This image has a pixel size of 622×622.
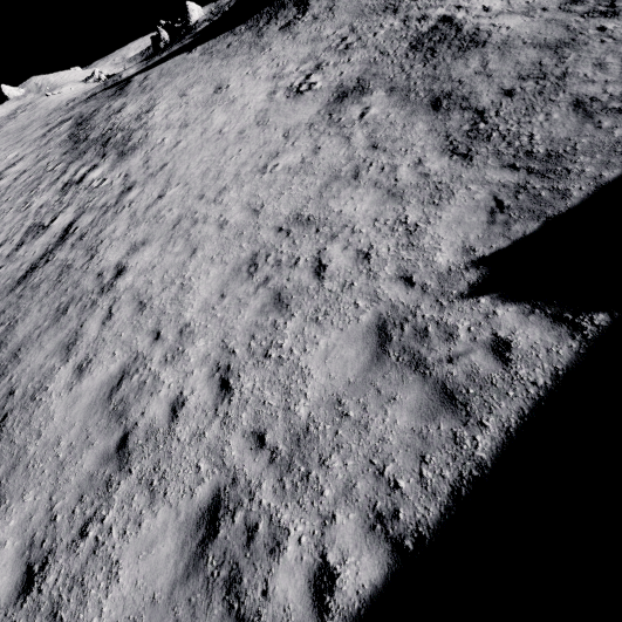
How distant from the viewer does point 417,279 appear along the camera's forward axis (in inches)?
295

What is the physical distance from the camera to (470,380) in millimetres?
5646

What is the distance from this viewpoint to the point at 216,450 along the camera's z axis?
249 inches

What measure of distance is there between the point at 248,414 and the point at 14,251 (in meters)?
13.6

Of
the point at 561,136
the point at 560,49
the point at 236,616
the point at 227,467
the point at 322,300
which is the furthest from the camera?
the point at 560,49

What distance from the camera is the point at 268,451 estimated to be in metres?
6.01

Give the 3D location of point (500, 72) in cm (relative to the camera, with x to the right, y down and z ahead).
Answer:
(609, -765, 1213)

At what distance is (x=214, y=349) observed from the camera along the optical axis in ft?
26.0

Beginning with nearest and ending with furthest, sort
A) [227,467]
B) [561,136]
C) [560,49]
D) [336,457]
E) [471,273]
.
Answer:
1. [336,457]
2. [227,467]
3. [471,273]
4. [561,136]
5. [560,49]

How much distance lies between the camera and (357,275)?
26.4ft

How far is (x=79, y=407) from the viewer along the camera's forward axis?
26.3ft

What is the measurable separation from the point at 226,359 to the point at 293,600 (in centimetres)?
431

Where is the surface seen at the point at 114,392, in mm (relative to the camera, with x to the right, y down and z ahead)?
(-4211, 1763, 7995)

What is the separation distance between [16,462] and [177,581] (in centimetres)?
482

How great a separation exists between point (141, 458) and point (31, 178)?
65.6 feet

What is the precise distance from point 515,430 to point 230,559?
4.21m

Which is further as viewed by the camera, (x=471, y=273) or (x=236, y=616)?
(x=471, y=273)

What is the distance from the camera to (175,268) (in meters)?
10.4

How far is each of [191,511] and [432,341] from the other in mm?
4717

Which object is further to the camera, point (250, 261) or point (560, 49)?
point (560, 49)

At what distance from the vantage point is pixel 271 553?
16.2 feet

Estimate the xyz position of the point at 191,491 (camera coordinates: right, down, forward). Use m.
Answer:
(-1.90, 2.88, 5.94)

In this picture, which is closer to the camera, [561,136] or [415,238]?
[415,238]
